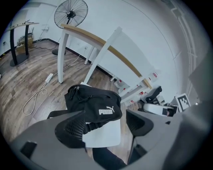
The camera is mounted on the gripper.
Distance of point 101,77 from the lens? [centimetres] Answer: 143.1 cm
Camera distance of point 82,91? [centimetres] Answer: 23.0 cm
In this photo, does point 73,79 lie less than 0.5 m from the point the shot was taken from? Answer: No
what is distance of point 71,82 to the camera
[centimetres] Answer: 78.2 cm
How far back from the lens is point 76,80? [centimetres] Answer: 87.4 cm
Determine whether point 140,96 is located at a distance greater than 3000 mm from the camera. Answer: No
